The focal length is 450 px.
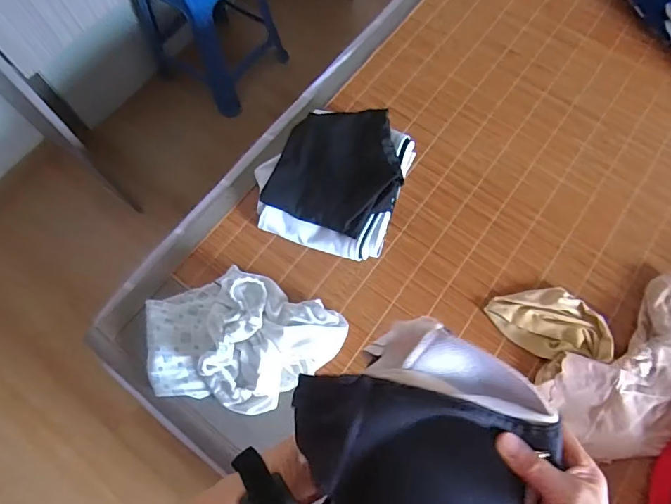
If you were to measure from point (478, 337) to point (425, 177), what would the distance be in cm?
31.3

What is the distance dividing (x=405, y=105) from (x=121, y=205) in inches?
38.68

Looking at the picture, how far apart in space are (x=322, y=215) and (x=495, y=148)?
0.377 metres

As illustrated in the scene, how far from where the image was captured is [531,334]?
738 millimetres

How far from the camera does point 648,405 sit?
67.3 cm

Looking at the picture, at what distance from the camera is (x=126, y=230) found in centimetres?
142.9

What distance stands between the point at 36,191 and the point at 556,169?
1456 mm

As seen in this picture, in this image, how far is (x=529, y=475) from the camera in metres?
0.315

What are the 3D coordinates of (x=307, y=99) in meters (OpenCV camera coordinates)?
(-0.056, -0.309, 0.915)

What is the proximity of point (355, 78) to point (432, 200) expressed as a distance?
31.4 cm

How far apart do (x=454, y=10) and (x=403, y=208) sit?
0.503 meters

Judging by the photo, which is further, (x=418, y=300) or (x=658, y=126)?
(x=658, y=126)

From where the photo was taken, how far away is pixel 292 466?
36.1cm

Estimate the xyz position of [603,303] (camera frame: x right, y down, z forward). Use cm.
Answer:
(45.3, 8.8, 76.5)

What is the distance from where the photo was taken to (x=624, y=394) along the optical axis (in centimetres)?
67.6

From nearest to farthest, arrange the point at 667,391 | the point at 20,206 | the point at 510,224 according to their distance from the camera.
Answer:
1. the point at 667,391
2. the point at 510,224
3. the point at 20,206

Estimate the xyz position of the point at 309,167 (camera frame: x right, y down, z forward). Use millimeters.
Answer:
(-46, -150, 805)

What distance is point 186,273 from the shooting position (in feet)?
2.538

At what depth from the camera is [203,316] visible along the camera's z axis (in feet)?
2.338

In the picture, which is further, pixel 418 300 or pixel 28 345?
pixel 28 345

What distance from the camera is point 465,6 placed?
1010mm

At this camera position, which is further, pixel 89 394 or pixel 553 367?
pixel 89 394

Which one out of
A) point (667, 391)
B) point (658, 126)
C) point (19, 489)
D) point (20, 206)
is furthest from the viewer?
point (20, 206)
